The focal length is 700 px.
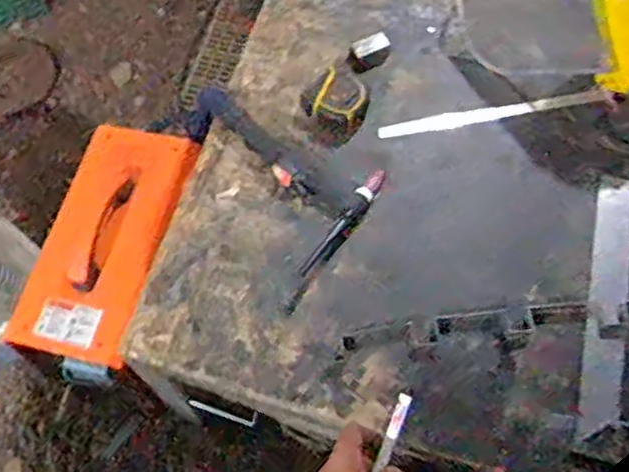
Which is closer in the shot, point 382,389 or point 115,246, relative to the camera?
point 382,389

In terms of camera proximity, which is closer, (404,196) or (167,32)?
(404,196)

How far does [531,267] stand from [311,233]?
0.261 meters

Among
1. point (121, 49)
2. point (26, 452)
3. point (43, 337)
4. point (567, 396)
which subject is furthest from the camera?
point (121, 49)

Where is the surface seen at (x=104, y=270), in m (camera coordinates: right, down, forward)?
(-0.321, 0.053, 1.063)

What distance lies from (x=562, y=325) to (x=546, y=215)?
13.7cm

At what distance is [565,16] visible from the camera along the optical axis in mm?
943

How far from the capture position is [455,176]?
2.887ft

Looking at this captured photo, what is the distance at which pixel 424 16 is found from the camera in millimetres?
986

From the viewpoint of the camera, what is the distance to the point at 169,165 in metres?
1.172

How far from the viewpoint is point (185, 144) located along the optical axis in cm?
120.0

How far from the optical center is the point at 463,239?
85.2cm

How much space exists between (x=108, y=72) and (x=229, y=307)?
1299 mm

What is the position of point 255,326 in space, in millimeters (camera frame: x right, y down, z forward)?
(-68, 103, 802)

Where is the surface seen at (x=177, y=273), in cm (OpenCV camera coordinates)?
(-16.1, 4.4, 82.2)

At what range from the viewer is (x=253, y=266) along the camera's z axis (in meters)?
0.829

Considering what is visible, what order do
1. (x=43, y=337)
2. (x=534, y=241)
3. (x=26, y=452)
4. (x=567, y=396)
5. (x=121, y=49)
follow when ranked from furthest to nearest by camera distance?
1. (x=121, y=49)
2. (x=26, y=452)
3. (x=43, y=337)
4. (x=534, y=241)
5. (x=567, y=396)

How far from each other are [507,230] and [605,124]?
0.194 m

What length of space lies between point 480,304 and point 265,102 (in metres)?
0.372

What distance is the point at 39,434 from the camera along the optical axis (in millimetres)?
1513

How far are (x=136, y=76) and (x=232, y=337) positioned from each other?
1.317 meters

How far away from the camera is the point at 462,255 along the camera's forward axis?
84.4 cm

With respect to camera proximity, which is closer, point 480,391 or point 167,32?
point 480,391
